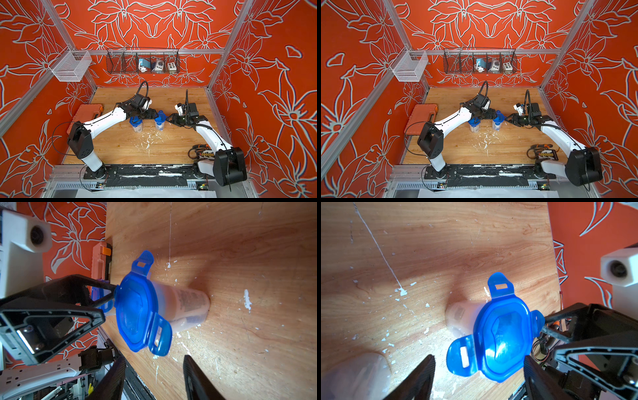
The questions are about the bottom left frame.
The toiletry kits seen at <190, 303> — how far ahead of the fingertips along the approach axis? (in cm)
8.1 cm
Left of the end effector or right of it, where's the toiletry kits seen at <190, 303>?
Right
